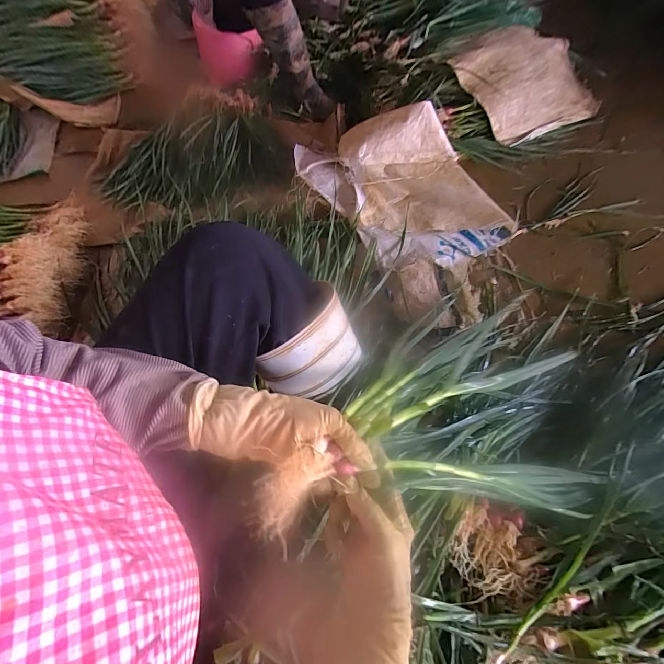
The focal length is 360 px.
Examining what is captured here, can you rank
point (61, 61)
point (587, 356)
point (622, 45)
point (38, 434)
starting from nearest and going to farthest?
point (38, 434), point (587, 356), point (622, 45), point (61, 61)

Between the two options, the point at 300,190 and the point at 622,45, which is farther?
the point at 622,45

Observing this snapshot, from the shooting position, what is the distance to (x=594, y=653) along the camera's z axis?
405mm

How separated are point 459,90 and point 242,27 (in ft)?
2.526

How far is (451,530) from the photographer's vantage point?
0.461 meters

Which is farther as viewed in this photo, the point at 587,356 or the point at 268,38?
the point at 268,38

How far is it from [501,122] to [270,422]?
1079 mm

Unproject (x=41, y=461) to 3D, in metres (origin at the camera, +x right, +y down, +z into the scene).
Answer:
(-0.152, 0.068, 0.190)

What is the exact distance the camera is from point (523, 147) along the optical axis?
1.025 m

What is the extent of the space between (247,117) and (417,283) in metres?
0.975

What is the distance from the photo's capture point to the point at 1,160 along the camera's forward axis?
1326 millimetres

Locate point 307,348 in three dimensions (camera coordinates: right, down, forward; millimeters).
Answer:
(-31, 22, 458)

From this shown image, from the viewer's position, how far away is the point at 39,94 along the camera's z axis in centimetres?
151.9

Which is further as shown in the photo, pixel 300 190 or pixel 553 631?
pixel 300 190

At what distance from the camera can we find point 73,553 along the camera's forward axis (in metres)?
0.164

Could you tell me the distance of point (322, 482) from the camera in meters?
0.337

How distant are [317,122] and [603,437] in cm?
124.5

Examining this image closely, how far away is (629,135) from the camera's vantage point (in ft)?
3.289

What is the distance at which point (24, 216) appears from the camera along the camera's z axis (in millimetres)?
1122

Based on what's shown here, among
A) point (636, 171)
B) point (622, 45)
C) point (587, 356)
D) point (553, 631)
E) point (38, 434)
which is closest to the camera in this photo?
point (38, 434)

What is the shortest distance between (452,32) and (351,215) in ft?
1.974

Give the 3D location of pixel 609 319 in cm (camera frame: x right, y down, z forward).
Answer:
(59.5, -2.6, 77.5)

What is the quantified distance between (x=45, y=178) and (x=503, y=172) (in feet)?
5.088
